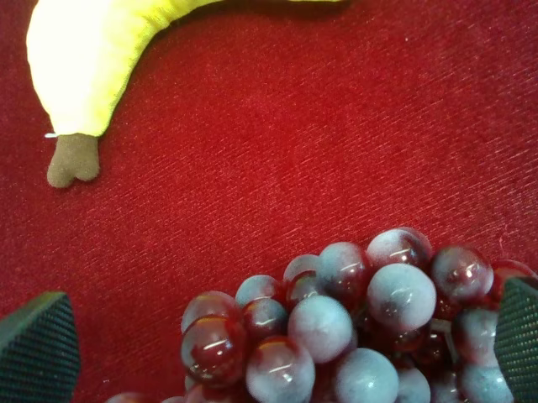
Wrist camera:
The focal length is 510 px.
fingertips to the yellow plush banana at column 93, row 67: 16.6 cm
